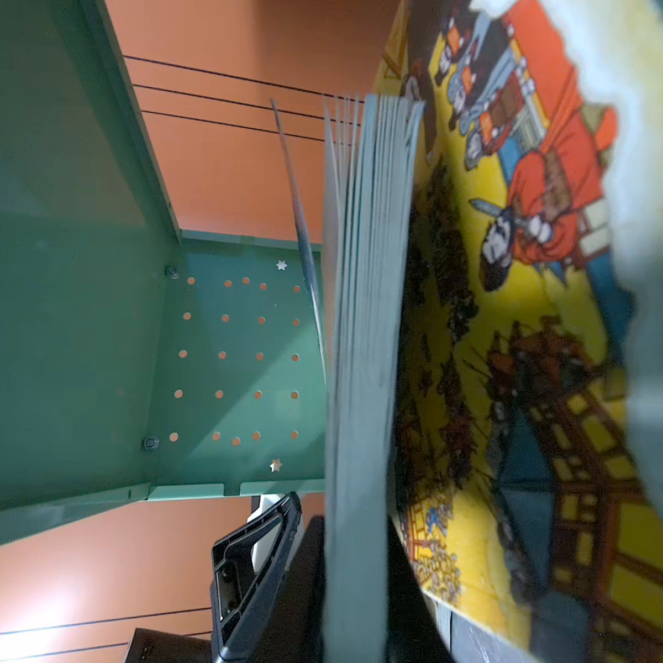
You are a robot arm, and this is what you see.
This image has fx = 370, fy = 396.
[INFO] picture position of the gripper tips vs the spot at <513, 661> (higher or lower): higher
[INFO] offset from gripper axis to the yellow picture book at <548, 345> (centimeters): right by 4.1, then up by 5.0
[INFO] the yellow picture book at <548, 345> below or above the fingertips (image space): above
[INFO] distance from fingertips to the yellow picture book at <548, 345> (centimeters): 6.4
